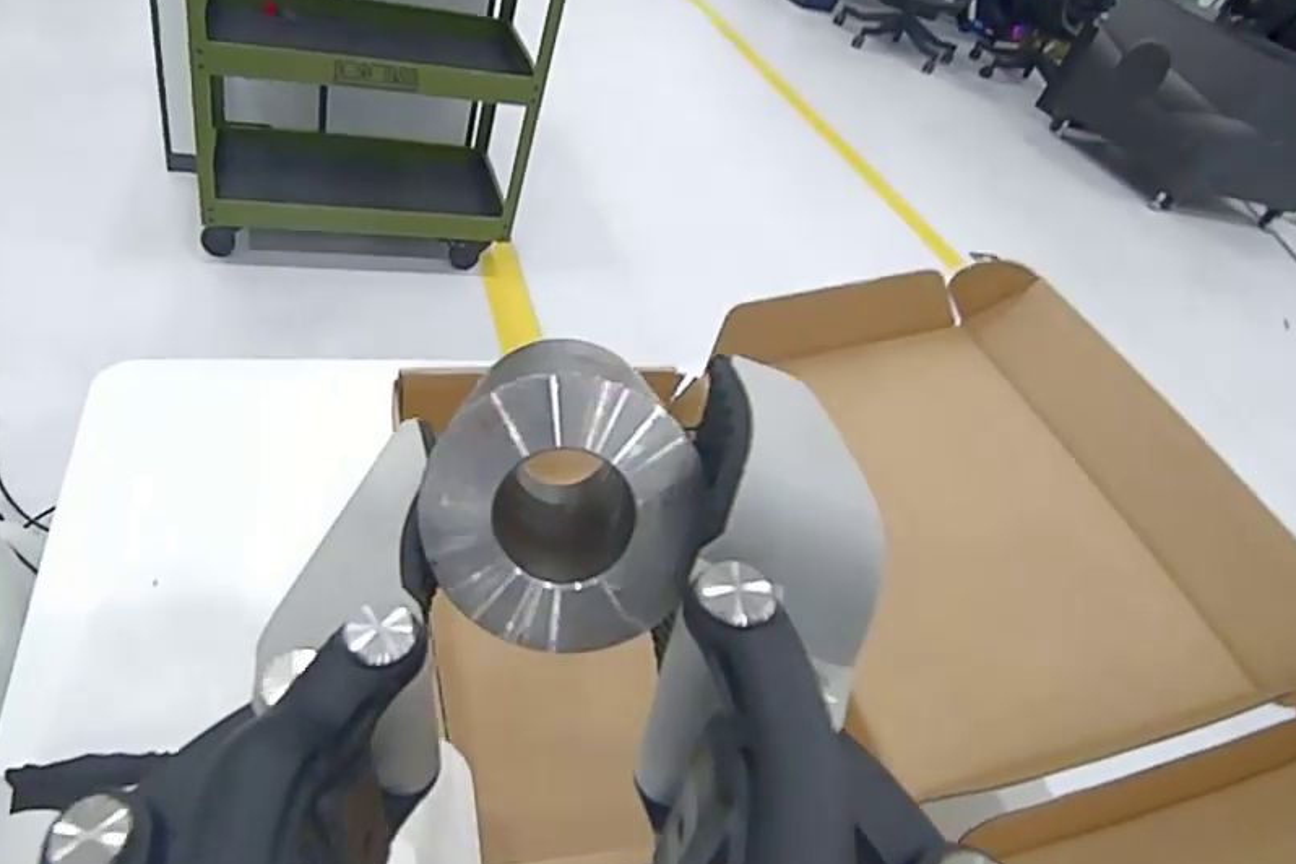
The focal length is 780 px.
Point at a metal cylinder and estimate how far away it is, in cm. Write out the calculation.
Pixel: (544, 549)
Opposite edges: (479, 622), (654, 394)
Size in the image = √((654 - 479)² + (622 - 394)²) = 287 px
Real size ≈ 4.0 cm
Distance from the camera = focal length · real size / size in the image = 780 · 4.0 / 287 = 10.9 cm
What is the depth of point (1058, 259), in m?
2.164
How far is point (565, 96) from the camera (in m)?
2.353
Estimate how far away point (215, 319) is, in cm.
147.2
